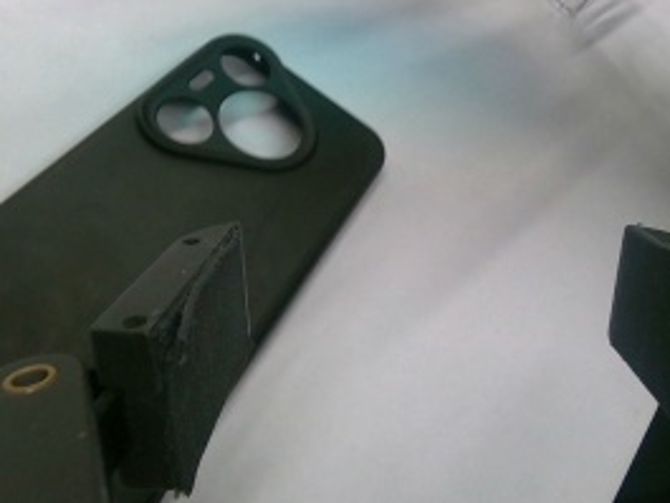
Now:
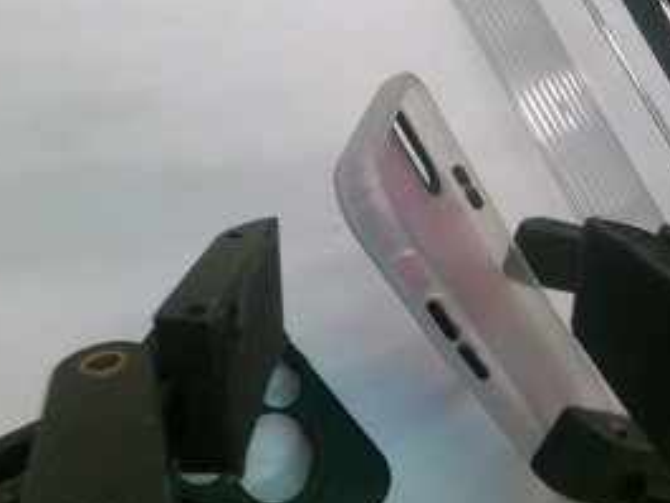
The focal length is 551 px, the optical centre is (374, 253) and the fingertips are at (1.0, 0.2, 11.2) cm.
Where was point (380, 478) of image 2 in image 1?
[373, 146]
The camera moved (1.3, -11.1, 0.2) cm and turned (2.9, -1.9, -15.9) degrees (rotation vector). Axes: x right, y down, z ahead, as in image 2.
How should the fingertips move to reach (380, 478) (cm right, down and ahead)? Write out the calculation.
Same point in image 1: (373, 146)
Lens distortion: small
Without the rotation = (373, 146) rotated by (-2.9, 1.9, 15.9) degrees = (416, 181)
Shift in y = 181 - 478 = -297 px
Pixels from centre = 181 - 253 = -72 px
Depth = (focal length * move down - pixels from centre * move ahead) / shift = (551 * (-11.1) - (-72) * 0.2) / (-297) = (-6116.1 - (-14.4)) / (-297) = -6101.7 / (-297) = 20.5 cm
Right of the camera = (x - centre x) * depth / focal length = (380 - 374) * 20.5 / 551 = 0.2 cm
Down from the camera = (y - centre y) * depth / focal length = (478 - 253) * 20.5 / 551 = 8.4 cm
Offset = (right, down, depth) - fingertips = (0.2, 8.4, 20.5) - (1.0, 0.2, 11.2) = (-0.8, 8.2, 9.3) cm
Would closing now pinch that exact spot? no
